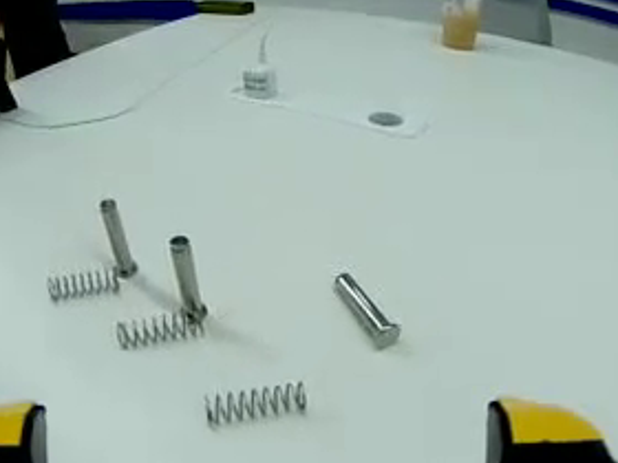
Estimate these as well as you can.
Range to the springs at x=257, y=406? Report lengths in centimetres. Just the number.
22.9
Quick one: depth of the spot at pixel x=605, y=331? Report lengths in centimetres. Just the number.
26.1
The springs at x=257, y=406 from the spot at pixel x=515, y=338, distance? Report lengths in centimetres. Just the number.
16.0
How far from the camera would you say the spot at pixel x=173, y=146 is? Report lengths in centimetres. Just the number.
47.3
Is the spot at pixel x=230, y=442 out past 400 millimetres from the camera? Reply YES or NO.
NO
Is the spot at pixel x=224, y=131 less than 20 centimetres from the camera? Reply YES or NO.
NO
